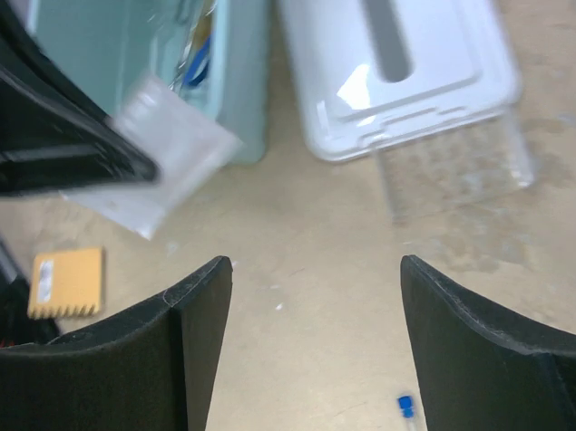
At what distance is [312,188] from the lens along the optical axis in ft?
1.40

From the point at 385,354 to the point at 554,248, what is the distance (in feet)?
0.61

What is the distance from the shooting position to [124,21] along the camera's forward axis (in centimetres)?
49.7

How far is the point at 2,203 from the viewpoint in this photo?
1.917 ft

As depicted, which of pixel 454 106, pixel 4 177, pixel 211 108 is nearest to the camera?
pixel 4 177

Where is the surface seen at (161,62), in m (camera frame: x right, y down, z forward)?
(-0.160, -0.195, 0.519)

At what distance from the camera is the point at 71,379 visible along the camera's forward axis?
5.6cm

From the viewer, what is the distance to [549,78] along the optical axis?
1.184 ft

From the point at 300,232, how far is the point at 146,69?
298mm

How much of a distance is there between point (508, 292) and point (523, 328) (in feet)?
1.04

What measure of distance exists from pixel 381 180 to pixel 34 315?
1.507 ft

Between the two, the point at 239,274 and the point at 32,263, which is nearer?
the point at 239,274

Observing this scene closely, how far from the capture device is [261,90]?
0.44m

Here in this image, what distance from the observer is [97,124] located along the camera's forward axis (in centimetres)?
20.8

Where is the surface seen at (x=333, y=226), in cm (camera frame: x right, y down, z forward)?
(4.8, 1.2, 41.3)

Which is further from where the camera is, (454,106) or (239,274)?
(239,274)

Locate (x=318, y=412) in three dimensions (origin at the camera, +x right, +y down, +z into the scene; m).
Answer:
(0.031, 0.198, 0.389)

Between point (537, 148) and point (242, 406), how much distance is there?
395 mm

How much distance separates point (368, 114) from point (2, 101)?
309 millimetres

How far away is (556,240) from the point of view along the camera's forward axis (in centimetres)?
33.9

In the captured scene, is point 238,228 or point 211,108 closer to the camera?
point 211,108

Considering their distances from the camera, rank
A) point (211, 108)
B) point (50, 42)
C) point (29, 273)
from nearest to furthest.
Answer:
point (211, 108) < point (50, 42) < point (29, 273)

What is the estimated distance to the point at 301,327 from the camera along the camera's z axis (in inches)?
16.08
